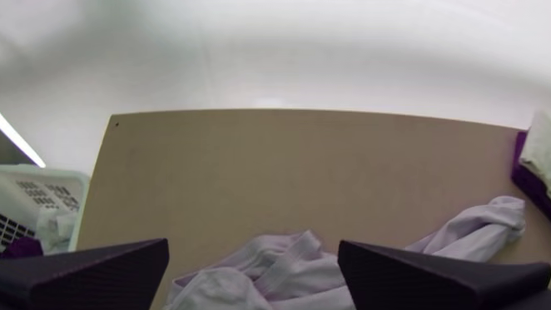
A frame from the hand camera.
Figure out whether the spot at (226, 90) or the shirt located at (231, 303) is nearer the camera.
That's the shirt located at (231, 303).
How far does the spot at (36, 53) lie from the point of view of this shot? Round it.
Somewhere near 0.39 meters.
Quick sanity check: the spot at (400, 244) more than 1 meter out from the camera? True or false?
False.
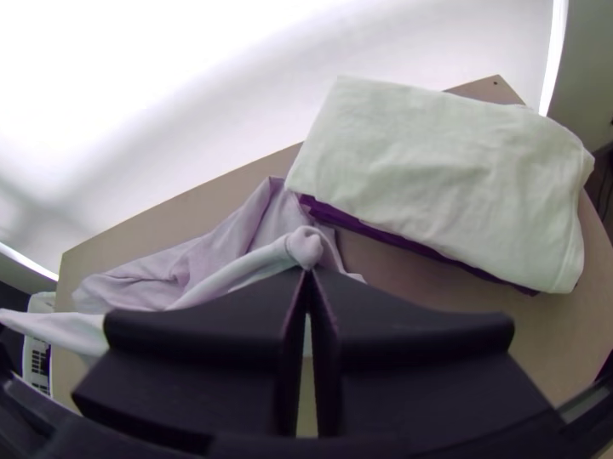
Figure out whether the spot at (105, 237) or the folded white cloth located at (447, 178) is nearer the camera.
That's the folded white cloth located at (447, 178).
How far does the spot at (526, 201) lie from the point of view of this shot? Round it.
Somewhere near 0.18 meters.
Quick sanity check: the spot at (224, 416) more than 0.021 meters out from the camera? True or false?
True.
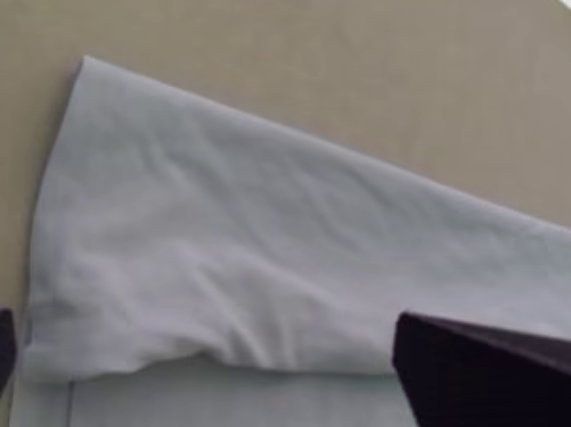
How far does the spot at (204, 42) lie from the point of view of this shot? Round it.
Somewhere near 0.31 meters.
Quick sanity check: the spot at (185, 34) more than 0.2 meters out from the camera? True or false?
True.
